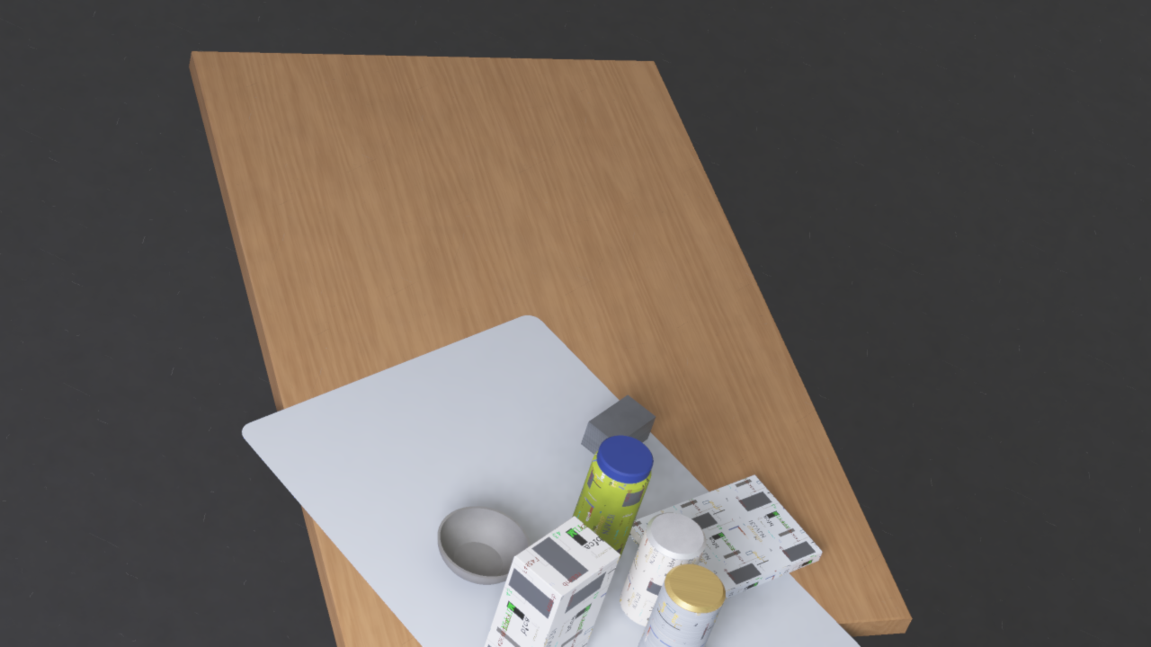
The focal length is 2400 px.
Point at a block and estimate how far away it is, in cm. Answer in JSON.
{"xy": [619, 423], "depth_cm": 276.7}
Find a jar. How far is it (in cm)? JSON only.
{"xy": [615, 489], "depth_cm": 255.7}
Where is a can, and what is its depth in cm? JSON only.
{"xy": [657, 559], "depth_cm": 253.0}
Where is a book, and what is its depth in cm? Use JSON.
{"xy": [744, 535], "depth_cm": 271.7}
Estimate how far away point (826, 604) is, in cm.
269.1
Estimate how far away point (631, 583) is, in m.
2.579
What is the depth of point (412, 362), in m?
2.815
